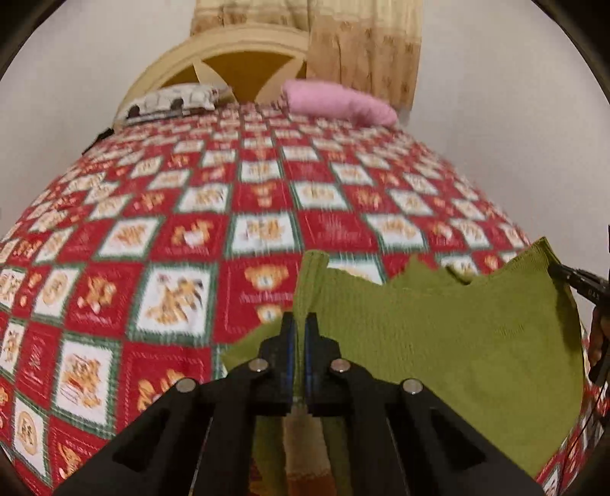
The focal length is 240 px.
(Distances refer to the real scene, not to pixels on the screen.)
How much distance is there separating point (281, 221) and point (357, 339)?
18.9 centimetres

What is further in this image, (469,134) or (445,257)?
(469,134)

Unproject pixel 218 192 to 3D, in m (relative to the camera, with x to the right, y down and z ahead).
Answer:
(-0.130, -0.112, 0.356)

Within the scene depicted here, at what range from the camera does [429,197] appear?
442 mm

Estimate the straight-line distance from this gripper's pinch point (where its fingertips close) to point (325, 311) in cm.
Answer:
7.4

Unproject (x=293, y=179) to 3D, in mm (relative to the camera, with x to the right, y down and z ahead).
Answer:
(-8, -148, 406)

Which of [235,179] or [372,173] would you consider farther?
[372,173]

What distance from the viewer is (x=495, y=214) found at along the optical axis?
453 mm

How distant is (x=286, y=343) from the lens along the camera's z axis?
0.305 feet

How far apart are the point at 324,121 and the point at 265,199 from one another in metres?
0.702

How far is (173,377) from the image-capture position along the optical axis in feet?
0.506

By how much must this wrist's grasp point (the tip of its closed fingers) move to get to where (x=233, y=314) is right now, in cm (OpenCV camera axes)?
(-5.9, 1.5, 7.4)

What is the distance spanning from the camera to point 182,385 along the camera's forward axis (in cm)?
6.3

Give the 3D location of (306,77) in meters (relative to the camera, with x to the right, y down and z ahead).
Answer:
(0.054, -1.119, 1.102)

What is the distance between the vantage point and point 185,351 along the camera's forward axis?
0.173 meters

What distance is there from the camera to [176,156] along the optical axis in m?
0.478

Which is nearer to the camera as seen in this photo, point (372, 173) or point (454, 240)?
point (454, 240)

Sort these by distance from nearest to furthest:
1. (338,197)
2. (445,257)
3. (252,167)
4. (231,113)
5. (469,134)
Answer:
(445,257) → (338,197) → (252,167) → (231,113) → (469,134)

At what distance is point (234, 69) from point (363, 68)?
80.1 centimetres

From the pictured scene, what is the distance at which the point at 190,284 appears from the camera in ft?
0.730

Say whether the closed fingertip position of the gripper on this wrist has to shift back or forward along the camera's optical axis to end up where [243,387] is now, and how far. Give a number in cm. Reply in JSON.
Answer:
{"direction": "back", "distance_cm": 6.4}

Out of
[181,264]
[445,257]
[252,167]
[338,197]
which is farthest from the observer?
[252,167]

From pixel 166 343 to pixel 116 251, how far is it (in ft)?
0.516

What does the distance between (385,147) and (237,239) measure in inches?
25.70

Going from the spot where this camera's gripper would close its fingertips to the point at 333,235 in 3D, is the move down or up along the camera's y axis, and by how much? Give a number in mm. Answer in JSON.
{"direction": "up", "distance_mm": 67}

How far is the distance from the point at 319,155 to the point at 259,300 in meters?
0.423

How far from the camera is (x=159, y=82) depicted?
3.121 ft
